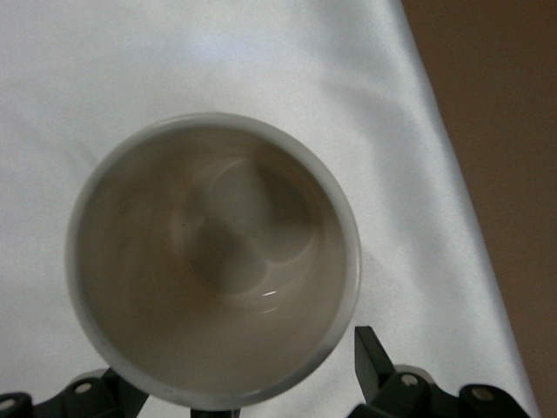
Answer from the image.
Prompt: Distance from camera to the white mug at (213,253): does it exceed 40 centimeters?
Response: no

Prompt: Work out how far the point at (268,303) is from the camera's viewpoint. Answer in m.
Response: approx. 0.175 meters

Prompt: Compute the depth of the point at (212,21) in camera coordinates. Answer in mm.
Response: approx. 185 millimeters

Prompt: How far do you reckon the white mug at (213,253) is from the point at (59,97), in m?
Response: approx. 0.128 meters

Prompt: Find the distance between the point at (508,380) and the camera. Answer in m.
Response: approx. 0.194 meters

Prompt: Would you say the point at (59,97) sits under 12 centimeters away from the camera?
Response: no

